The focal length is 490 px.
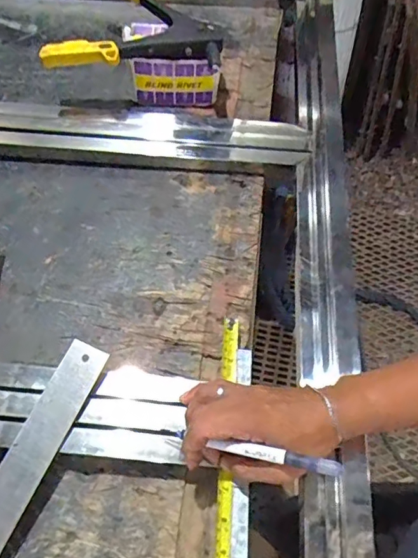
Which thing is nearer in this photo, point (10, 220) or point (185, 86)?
point (10, 220)

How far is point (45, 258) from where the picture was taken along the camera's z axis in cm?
61.1

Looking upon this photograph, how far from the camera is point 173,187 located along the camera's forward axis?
0.672 meters

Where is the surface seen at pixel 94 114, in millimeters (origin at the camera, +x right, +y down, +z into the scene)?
(-169, -241, 715)

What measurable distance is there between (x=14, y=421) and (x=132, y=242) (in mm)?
255

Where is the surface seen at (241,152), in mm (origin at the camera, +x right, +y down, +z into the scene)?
(45, -173, 673)

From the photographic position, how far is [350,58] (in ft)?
4.338

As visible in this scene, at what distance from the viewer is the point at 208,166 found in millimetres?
683

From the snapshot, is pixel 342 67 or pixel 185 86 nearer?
pixel 185 86

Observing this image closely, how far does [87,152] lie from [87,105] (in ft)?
0.358

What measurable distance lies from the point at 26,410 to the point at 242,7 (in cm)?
75.6

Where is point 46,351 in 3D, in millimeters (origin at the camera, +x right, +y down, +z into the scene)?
(-185, 83, 556)

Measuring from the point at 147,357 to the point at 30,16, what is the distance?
2.193ft

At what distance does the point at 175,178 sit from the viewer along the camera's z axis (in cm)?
68.0

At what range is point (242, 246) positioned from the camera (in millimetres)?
629

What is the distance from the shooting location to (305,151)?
2.194 feet

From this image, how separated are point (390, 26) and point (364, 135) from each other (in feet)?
1.146

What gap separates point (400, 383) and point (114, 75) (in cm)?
60.8

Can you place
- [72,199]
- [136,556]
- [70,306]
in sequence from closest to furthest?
[136,556]
[70,306]
[72,199]

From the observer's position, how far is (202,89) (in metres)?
0.718

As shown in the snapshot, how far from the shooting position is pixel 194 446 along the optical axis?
1.393ft

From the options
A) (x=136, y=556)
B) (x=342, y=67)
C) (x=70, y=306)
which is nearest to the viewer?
(x=136, y=556)
